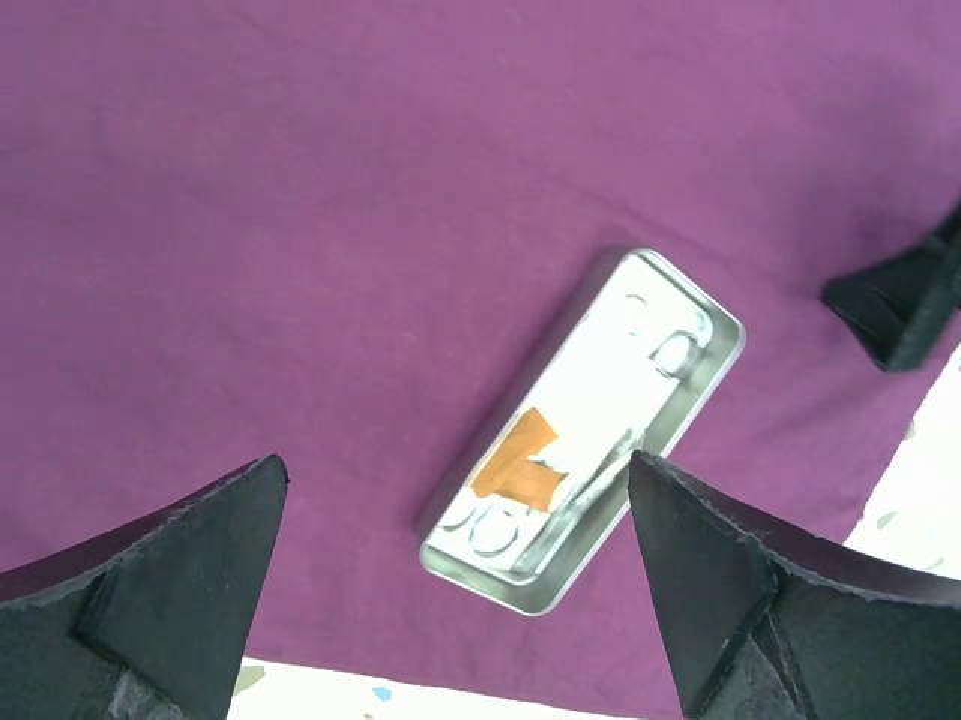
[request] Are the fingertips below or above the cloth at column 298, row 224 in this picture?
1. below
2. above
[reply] 1
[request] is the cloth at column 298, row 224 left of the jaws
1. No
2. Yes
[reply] 2
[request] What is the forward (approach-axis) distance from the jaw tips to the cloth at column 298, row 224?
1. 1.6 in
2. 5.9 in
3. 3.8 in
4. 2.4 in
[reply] 2
